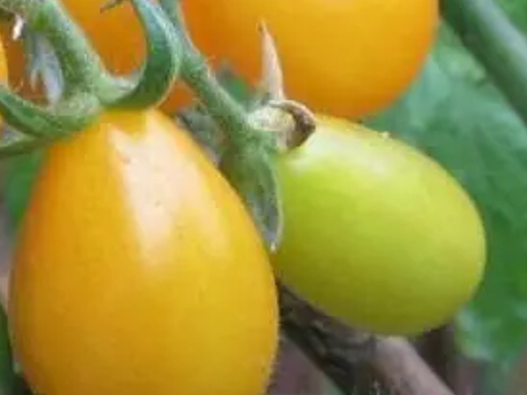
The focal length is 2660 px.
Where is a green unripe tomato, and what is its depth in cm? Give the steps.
Pixel: (377, 232)
Edge pixels: (291, 151), (458, 309)
Size in the image = sqrt((458 - 291)^2 + (309 - 151)^2) = 230 px
Physical size ≈ 2.8 cm
Depth = focal length * physical size / size in the image = 2660 * 2.8 / 230 = 32.4 cm
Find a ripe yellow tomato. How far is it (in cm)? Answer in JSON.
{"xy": [141, 291], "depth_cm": 29.7}
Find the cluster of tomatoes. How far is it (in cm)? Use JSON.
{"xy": [133, 178], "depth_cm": 30.1}
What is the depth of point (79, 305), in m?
0.298
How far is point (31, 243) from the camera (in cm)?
30.6
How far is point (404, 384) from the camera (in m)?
0.389
